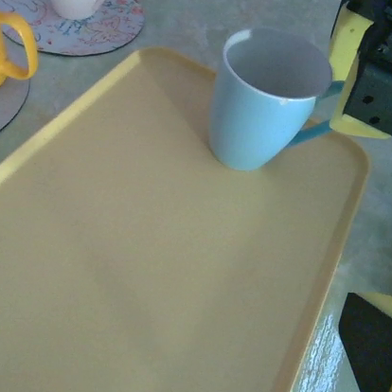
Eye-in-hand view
Prompt: In this wrist-cam shot, is the yellow tray near [136, 256] right of the fingers? Return JSON.
Response: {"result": false}

Prompt: The light blue cup near [268, 99], relative to the gripper: left side or right side? Return JSON.
Response: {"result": "right"}

Prompt: How far in front of the end effector tip, along its axis, is the light blue cup near [268, 99]? Measure in millimetres. Return JSON.
Response: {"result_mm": 180}

Prompt: The yellow tray near [136, 256] — how far ahead of the fingertips along the approach axis? Measure in millimetres. Return JSON.
Response: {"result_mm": 148}

